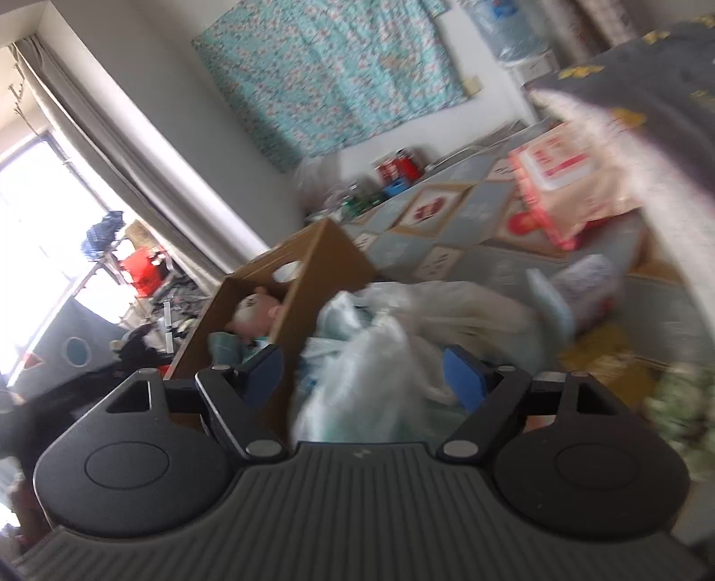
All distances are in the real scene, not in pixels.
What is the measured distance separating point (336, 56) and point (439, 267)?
154.3cm

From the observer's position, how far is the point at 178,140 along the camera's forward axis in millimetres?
1547

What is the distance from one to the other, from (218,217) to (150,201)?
463 mm

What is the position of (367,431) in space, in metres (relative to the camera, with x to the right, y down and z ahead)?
(0.003, 0.103, 0.207)

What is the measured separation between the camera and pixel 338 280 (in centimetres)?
46.7

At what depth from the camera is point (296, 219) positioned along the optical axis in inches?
83.93

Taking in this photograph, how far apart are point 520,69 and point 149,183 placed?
6.784 feet

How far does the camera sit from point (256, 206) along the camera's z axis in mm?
1894

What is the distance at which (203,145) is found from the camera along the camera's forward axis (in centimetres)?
167.5

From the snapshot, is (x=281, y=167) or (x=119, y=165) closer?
(x=119, y=165)

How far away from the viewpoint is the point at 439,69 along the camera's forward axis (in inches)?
56.31

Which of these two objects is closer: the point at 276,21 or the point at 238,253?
the point at 276,21

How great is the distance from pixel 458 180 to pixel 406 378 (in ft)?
1.53

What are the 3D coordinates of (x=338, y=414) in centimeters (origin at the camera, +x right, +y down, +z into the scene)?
(-1.7, 9.4, 21.3)

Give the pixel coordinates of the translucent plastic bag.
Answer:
[367, 358]

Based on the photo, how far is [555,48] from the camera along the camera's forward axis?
3.674 ft

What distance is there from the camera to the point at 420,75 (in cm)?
146.9

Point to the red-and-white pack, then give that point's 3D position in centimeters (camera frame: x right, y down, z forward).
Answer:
(563, 183), at (22.1, -10.3, 30.8)

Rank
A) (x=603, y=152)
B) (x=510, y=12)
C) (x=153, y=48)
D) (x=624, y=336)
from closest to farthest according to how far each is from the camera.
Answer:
(x=624, y=336) → (x=603, y=152) → (x=510, y=12) → (x=153, y=48)
